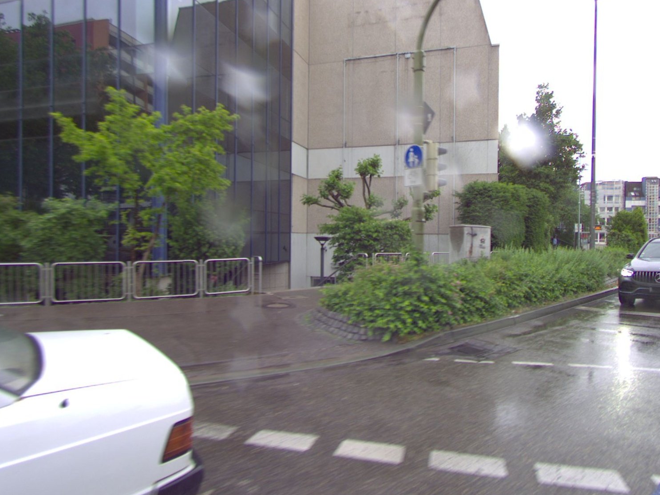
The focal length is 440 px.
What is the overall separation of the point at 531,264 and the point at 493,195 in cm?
928

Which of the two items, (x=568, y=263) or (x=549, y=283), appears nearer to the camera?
(x=549, y=283)

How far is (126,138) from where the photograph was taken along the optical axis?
9350 mm

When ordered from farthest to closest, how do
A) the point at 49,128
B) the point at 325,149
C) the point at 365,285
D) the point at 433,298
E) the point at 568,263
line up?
the point at 325,149 → the point at 49,128 → the point at 568,263 → the point at 365,285 → the point at 433,298

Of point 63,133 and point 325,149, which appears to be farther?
point 325,149

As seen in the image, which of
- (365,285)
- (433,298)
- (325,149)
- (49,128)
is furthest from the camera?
(325,149)

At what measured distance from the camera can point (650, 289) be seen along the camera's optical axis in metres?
10.1

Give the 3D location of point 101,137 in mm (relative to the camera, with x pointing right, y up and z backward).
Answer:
(-4784, 2220, -9352)

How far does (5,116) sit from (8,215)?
867 cm

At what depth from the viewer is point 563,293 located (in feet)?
34.1

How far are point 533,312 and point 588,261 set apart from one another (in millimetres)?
6166

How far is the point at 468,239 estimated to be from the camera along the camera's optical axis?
1031 cm

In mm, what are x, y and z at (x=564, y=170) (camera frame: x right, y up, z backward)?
(16283, 5144, -29971)

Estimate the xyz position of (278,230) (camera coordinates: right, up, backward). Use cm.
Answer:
(-251, 80, -2176)

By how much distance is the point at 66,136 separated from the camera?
8.91 metres

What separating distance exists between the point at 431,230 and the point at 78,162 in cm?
1755

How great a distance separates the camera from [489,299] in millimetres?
8075

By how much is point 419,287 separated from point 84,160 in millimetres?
7048

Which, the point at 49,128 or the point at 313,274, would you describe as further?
the point at 313,274

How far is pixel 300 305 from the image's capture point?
362 inches

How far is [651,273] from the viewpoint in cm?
993

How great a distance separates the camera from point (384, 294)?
22.4 feet

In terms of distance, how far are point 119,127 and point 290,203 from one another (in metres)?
13.9
